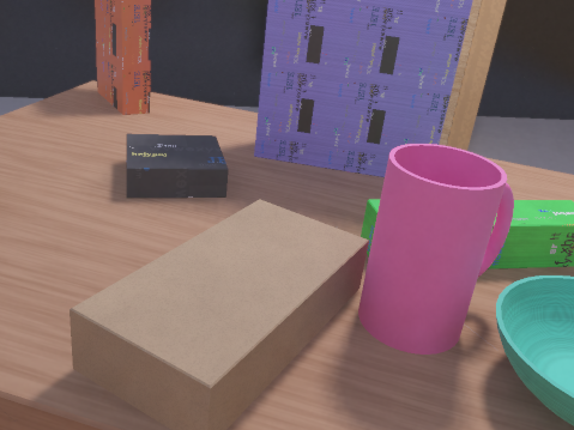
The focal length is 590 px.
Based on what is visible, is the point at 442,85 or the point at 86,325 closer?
the point at 86,325

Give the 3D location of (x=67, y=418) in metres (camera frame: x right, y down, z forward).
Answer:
(-0.108, 0.100, 0.293)

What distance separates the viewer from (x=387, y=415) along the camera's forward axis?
0.32 meters

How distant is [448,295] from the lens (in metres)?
0.34

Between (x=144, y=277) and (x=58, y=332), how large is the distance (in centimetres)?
6.4

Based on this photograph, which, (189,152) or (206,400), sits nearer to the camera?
(206,400)

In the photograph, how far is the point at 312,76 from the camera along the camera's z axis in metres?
0.57

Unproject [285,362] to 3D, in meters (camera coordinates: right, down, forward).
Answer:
(-0.001, 0.084, 0.336)

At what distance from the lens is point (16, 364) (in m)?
0.32

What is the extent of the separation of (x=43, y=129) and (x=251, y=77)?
2290 millimetres

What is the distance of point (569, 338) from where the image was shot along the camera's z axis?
1.241 ft

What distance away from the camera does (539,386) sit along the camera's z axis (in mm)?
300

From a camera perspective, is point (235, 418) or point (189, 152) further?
point (189, 152)

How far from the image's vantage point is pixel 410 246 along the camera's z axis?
0.33 m

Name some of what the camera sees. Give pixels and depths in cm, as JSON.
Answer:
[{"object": "mug", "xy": [431, 244], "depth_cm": 32.8}, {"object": "box", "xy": [216, 318], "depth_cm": 30.6}]

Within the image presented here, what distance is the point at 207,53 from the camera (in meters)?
2.73

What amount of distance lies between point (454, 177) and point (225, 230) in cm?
15.3

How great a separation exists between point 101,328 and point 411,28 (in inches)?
15.56
